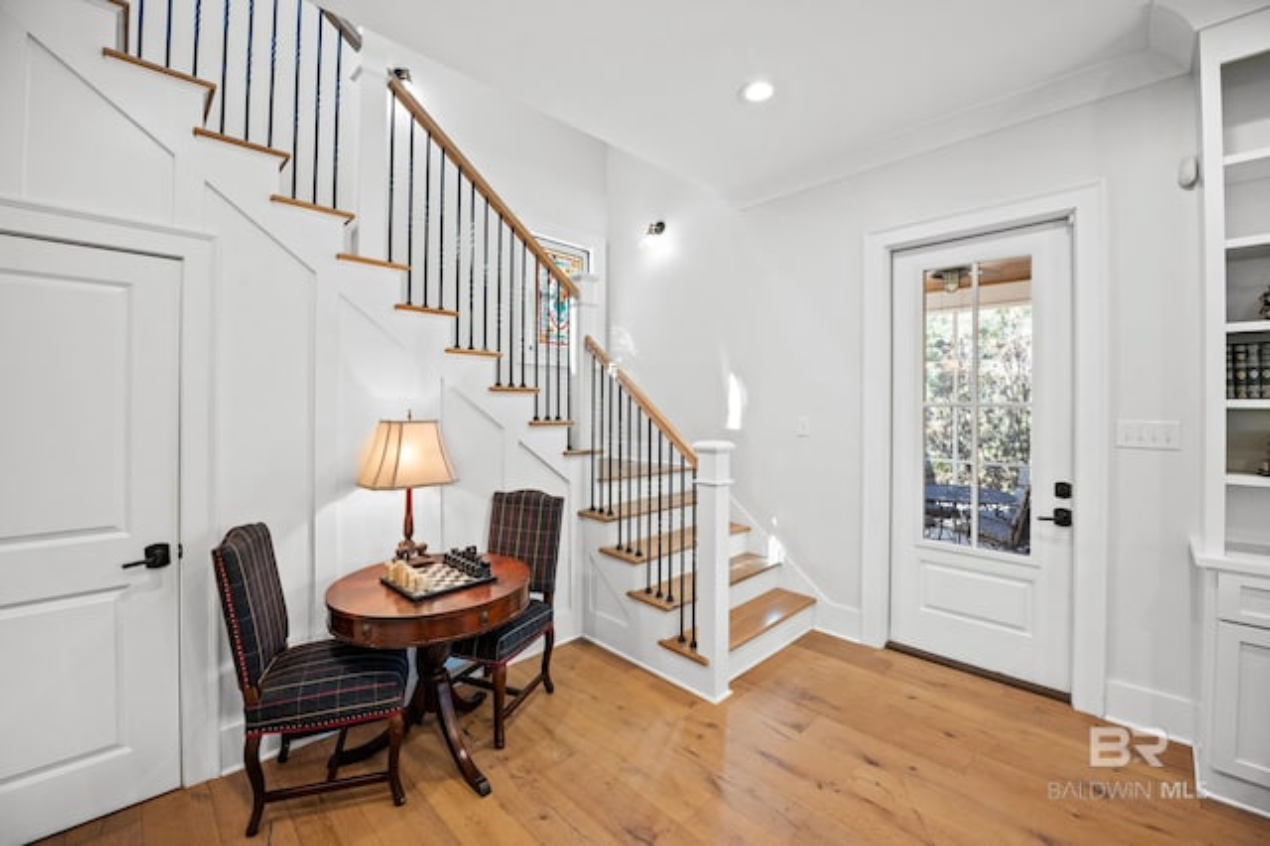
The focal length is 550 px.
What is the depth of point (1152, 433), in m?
2.336
